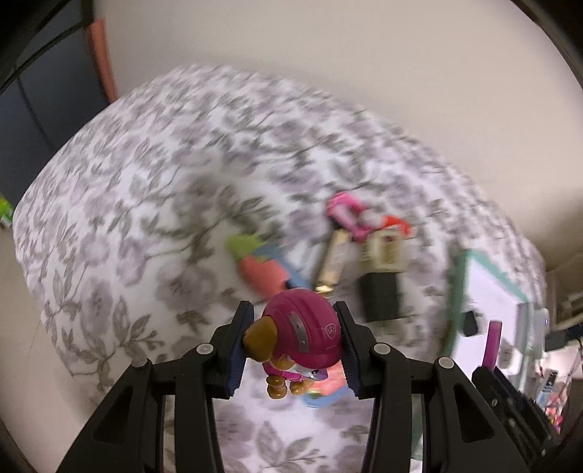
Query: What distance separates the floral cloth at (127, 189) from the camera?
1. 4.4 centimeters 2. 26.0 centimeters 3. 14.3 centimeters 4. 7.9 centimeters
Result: 2
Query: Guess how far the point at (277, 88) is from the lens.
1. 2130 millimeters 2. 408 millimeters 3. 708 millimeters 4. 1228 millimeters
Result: 2
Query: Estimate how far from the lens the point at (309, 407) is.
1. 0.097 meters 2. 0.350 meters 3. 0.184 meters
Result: 3
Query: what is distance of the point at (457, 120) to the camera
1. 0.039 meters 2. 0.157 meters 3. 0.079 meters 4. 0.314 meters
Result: 4
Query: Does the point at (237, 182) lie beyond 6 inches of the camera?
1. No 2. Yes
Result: 2
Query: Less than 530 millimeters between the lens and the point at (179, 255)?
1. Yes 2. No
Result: 1
